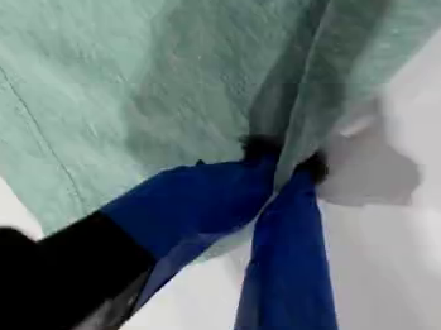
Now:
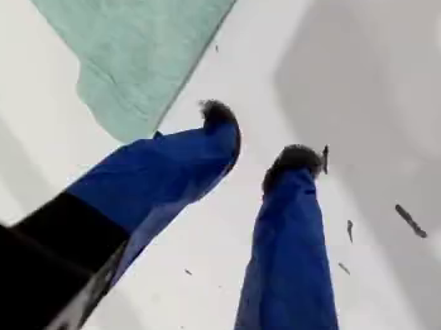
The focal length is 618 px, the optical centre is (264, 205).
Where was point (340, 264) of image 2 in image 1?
out of view
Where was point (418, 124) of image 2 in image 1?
out of view
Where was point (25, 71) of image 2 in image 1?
out of view
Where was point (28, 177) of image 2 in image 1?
out of view
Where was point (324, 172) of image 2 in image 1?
out of view
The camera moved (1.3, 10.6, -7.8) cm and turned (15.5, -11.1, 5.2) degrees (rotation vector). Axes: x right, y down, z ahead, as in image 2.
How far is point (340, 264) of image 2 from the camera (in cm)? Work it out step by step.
In image 1: out of view, so can't triangulate
Depth ≈ 25.4 cm
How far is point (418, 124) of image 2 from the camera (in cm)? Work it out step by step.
In image 1: out of view, so can't triangulate
Depth ≈ 21.8 cm
